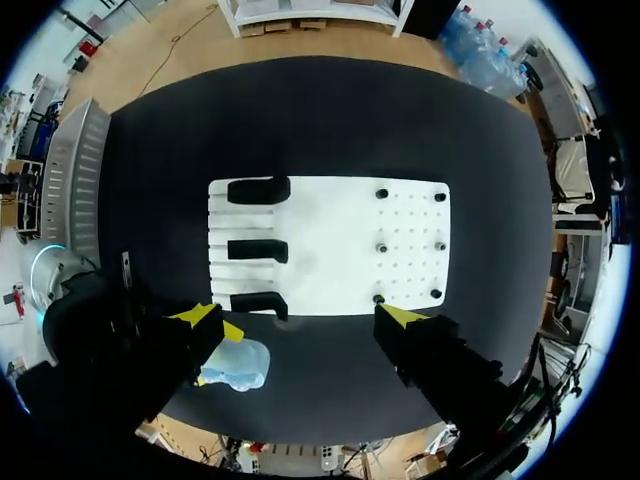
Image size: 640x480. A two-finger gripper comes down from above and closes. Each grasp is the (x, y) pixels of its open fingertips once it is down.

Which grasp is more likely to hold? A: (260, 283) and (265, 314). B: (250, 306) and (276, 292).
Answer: A

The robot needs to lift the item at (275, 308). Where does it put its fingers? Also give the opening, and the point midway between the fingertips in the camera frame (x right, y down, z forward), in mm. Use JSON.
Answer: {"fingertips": [[260, 283], [262, 317]], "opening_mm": 41, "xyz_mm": [-50, 75, 222]}

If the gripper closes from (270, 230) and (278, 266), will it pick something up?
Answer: Yes

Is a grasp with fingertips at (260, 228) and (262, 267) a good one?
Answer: Yes

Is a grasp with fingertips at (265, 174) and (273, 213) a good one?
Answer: Yes

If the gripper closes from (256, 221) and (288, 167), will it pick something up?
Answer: Yes

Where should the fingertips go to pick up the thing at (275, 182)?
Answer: [[261, 216], [262, 172]]

